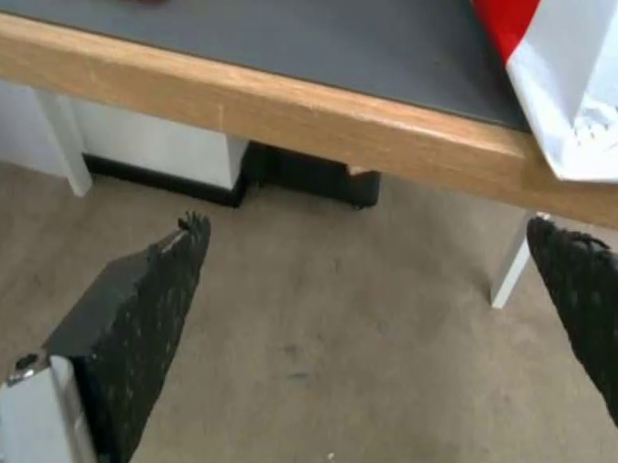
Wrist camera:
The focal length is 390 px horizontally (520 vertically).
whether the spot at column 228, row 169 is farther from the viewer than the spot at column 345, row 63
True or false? true
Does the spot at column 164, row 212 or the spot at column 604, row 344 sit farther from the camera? the spot at column 164, row 212
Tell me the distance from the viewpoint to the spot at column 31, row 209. around 48.3 in
